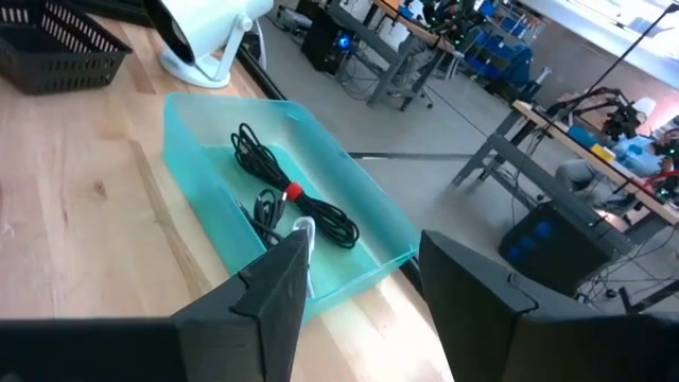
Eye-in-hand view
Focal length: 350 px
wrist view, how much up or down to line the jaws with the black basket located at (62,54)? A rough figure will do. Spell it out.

up by sixty millimetres

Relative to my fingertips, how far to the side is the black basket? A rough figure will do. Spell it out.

left by two hundred seventy-two millimetres

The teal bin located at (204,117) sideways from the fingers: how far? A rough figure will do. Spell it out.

left by one hundred fifty-six millimetres

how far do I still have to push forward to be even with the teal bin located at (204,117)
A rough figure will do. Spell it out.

two hundred eighty-four millimetres

